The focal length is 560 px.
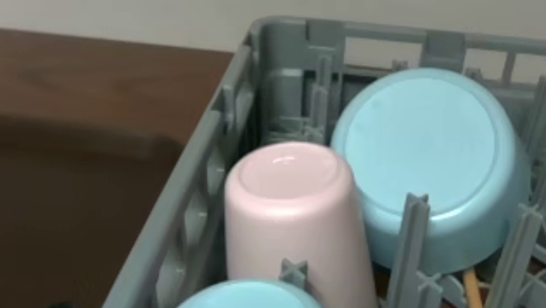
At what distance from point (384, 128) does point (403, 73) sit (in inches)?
1.51

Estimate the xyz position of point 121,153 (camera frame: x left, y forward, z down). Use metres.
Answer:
(0.111, 0.436, -0.001)

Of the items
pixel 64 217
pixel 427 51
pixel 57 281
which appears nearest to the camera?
pixel 57 281

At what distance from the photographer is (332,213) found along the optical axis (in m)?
0.232

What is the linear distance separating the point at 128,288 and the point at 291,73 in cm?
28.3

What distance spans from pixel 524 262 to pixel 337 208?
0.334ft

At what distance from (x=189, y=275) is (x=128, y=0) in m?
0.445

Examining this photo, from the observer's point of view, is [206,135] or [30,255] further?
[30,255]

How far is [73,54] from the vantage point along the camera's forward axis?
61.0 cm

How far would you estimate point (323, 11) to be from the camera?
586mm

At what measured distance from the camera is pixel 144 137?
17.36 inches

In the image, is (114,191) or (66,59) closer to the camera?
(114,191)

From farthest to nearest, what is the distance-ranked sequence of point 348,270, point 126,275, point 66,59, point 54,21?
point 54,21 → point 66,59 → point 348,270 → point 126,275

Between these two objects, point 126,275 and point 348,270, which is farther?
point 348,270

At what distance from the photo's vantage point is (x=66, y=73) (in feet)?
1.863

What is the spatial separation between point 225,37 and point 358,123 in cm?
35.4

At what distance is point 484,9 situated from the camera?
55.2 centimetres

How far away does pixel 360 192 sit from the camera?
282 millimetres

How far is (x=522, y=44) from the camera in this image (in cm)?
40.7

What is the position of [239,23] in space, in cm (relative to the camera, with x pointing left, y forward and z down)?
(3.4, 61.1, -14.1)

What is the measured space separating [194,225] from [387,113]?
0.116 meters

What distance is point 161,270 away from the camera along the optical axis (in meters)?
0.229

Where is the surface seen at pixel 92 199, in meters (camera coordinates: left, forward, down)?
(0.118, 0.392, 0.030)
